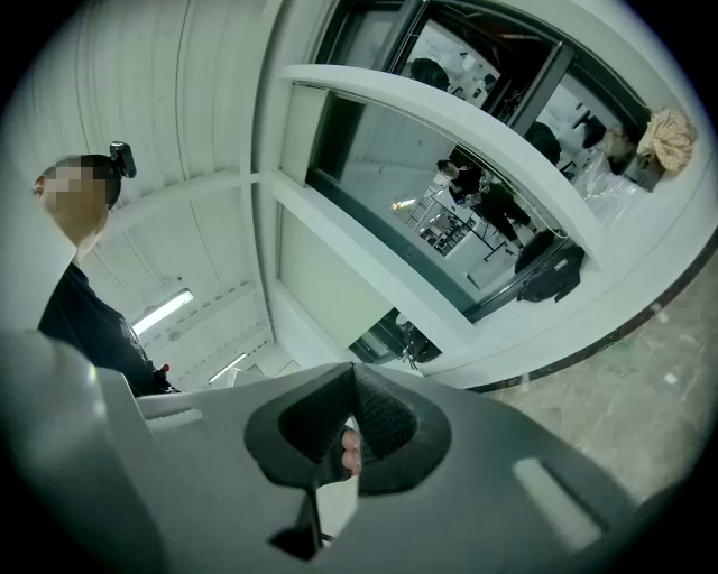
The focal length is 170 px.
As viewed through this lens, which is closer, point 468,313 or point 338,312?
point 468,313

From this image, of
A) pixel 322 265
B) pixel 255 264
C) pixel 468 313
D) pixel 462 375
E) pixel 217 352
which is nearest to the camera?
pixel 462 375

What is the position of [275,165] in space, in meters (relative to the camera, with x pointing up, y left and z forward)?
(1.031, 0.722, 1.229)

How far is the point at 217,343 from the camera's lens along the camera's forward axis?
271.0cm

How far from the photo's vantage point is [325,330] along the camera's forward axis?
2.270 metres

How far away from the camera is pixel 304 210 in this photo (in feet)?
3.819

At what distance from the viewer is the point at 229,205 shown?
1.407m

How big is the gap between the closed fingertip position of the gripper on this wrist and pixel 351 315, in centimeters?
161.0

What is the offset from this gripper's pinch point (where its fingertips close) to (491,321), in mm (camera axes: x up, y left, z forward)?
(-181, -808, 729)

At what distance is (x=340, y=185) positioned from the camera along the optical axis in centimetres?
139.0

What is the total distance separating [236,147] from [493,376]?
2577 millimetres

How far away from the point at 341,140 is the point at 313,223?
803mm

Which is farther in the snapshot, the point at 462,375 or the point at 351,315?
the point at 351,315

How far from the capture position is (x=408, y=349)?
1.190 metres

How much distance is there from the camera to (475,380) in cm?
86.8

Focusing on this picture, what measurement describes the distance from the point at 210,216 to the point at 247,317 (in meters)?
2.371

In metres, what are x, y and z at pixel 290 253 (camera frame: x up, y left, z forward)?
(0.339, 0.811, 1.939)

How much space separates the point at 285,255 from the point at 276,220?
0.478m

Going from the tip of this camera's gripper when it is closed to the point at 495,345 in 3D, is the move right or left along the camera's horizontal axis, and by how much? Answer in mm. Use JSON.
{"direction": "right", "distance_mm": 724}

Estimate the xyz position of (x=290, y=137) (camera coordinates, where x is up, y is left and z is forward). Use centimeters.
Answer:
(113.5, 52.7, 102.8)

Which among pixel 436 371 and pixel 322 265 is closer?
pixel 436 371

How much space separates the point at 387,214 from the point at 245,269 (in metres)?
2.147

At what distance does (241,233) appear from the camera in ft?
5.835

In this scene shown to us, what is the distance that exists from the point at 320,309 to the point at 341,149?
1.747 metres

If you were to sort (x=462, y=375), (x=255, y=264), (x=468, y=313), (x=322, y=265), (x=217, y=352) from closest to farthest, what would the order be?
(x=462, y=375)
(x=468, y=313)
(x=322, y=265)
(x=255, y=264)
(x=217, y=352)

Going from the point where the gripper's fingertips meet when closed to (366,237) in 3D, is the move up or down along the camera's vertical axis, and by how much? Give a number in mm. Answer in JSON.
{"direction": "up", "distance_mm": 349}

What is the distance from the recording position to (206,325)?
2193mm
